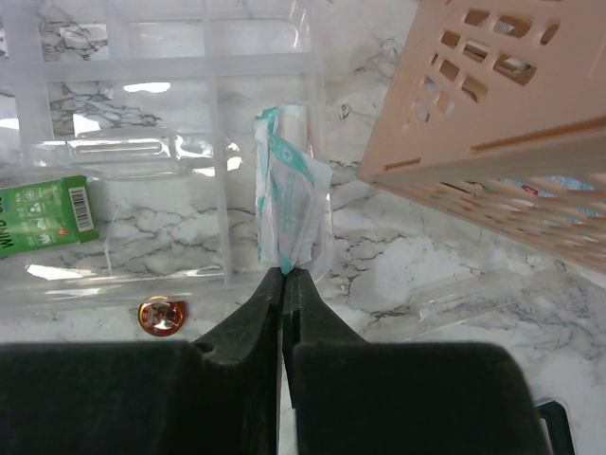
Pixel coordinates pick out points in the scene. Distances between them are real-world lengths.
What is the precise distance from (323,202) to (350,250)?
0.310ft

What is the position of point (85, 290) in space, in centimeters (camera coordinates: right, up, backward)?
(-12.5, -3.5, -21.1)

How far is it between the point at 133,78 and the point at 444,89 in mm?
162

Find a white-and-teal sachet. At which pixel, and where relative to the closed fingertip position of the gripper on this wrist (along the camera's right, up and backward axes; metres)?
(289,190), offset (0.001, 0.032, 0.018)

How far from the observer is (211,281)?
0.717ft

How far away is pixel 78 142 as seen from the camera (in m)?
0.203

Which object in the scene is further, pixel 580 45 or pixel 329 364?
pixel 580 45

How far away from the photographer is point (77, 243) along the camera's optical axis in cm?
18.9

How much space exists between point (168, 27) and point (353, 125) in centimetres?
11.6

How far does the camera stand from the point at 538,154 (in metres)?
0.080

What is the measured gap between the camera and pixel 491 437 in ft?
0.096

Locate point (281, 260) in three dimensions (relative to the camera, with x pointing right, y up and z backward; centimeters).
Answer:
(-0.9, -1.2, -14.0)

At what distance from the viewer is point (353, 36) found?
8.39 inches

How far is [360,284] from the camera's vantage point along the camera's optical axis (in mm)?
228

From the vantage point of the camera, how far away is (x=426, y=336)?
236 mm

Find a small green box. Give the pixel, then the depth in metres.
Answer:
(43,216), 0.182 metres

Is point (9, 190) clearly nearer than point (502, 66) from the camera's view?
No

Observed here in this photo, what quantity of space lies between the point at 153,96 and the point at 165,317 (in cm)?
12.4

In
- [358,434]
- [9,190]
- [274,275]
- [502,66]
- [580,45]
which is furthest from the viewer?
[9,190]
